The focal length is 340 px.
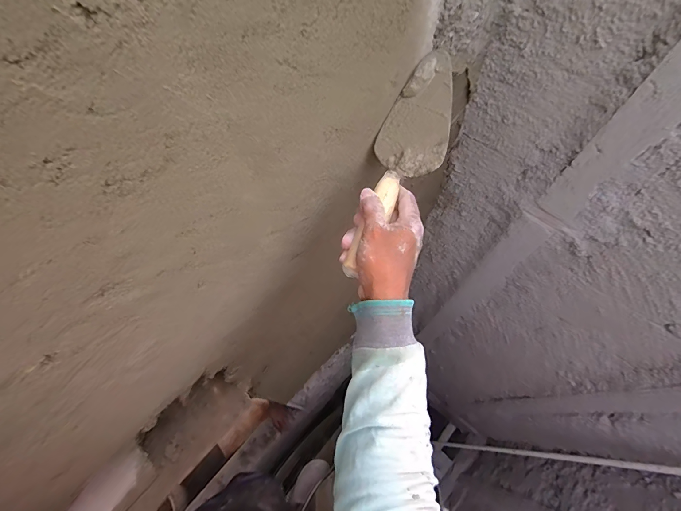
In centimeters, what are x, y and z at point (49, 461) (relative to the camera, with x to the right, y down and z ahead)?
(-29.7, 21.1, 35.1)

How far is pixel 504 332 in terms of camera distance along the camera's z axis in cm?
122.4

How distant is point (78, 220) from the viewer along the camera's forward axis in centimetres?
21.7

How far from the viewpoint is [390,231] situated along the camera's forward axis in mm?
340

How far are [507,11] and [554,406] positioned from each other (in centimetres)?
138.8

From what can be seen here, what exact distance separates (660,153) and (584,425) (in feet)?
3.85

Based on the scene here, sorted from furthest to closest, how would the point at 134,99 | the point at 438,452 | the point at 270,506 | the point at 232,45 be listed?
1. the point at 438,452
2. the point at 270,506
3. the point at 232,45
4. the point at 134,99

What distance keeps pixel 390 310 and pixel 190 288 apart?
204 mm

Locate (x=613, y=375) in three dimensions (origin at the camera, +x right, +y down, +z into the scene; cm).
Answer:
(77.4, 33.9, 96.0)

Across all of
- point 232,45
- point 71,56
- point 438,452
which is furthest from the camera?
point 438,452

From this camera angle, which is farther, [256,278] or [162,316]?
[256,278]

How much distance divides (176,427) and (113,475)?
0.11 metres

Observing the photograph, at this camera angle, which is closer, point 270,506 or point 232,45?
point 232,45

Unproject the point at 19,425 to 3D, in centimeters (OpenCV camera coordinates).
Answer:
(-26.9, 14.2, 28.7)

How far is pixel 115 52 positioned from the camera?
177 millimetres

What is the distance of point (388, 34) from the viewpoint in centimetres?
33.9

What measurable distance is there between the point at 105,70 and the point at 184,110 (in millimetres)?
51

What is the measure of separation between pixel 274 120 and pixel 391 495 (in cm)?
33.6

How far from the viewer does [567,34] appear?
505 millimetres

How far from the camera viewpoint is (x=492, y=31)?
558 millimetres

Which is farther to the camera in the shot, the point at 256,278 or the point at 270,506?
the point at 270,506

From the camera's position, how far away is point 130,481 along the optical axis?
58.6 cm

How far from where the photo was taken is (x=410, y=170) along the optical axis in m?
0.42
